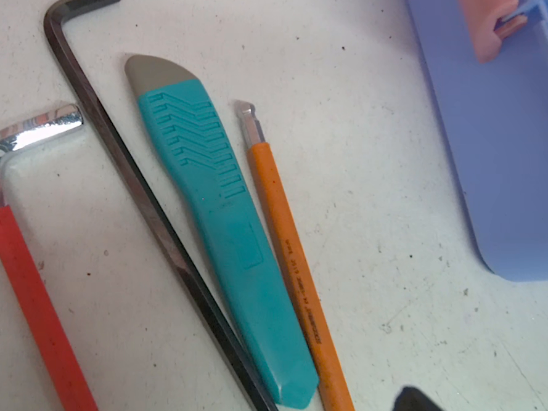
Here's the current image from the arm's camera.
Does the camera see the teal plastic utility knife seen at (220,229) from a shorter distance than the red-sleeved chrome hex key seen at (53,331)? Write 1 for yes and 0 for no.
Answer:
0
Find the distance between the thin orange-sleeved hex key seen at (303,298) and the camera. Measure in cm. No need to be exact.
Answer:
Approx. 19 cm
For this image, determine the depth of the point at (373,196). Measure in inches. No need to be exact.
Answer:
Approx. 9 in
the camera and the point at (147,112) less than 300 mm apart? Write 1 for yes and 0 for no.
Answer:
1
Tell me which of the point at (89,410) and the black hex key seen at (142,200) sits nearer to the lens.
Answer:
The point at (89,410)
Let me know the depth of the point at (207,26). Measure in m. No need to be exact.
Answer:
Approx. 0.21 m
